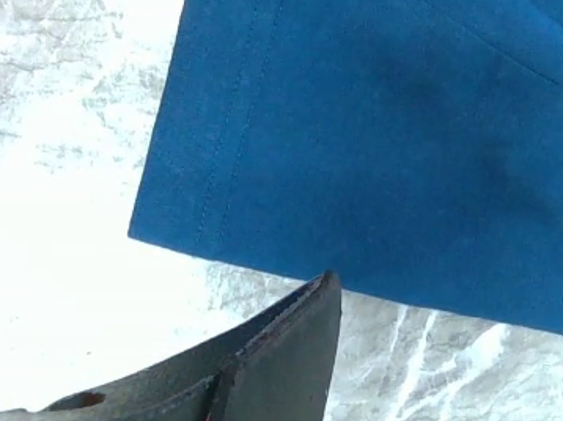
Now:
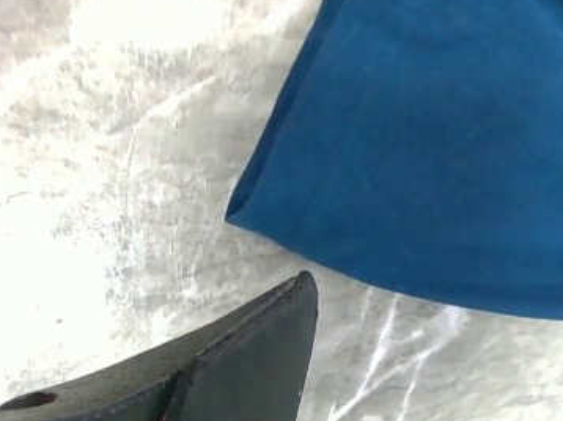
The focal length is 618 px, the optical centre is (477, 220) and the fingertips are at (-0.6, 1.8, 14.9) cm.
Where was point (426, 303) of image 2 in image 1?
[456, 333]
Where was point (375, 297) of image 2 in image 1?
[404, 329]
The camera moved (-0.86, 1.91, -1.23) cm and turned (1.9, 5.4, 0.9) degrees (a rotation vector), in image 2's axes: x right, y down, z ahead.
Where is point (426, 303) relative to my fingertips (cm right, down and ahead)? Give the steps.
In image 1: (456, 333)
Lens distortion: small
With the camera's turn undone = (456, 333) rotated by (-1.9, -5.4, -0.9) degrees = (399, 356)
Parallax in y = 356 − 303 = 53 px
Pixels from centre = 356 − 220 = 136 px
Depth = (focal length × move down − pixels from centre × move ahead) ÷ parallax = (618 × 1.91 − 136 × (-1.23)) ÷ 53 = (1180.38 − (-167.28)) ÷ 53 = 1347.66 ÷ 53 = 25.4 cm
Right of the camera = (x − centre x) × depth ÷ focal length = (426 − 477) × 25.4 ÷ 618 = -2.1 cm
Down from the camera = (y − centre y) × depth ÷ focal length = (303 − 220) × 25.4 ÷ 618 = 3.4 cm
From the fingertips = (right, down, depth) − fingertips = (-2.1, 3.4, 25.4) − (-0.6, 1.8, 14.9) = (-1.5, 1.6, 10.5) cm
Between the fingers? no
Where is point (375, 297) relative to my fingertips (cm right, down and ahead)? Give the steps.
In image 1: (404, 329)
Lens distortion: small
With the camera's turn undone = (404, 329) rotated by (-1.9, -5.4, -0.9) degrees = (345, 354)
Parallax in y = 354 − 297 = 57 px
Pixels from centre = 354 − 220 = 134 px
Depth = (focal length × move down − pixels from centre × move ahead) ÷ parallax = (618 × 1.91 − 134 × (-1.23)) ÷ 57 = (1180.38 − (-164.82)) ÷ 57 = 1345.2 ÷ 57 = 23.6 cm
Right of the camera = (x − centre x) × depth ÷ focal length = (375 − 477) × 23.6 ÷ 618 = -3.9 cm
Down from the camera = (y − centre y) × depth ÷ focal length = (297 − 220) × 23.6 ÷ 618 = 2.9 cm
From the fingertips = (right, down, depth) − fingertips = (-3.9, 2.9, 23.6) − (-0.6, 1.8, 14.9) = (-3.3, 1.1, 8.7) cm
Between the fingers? no
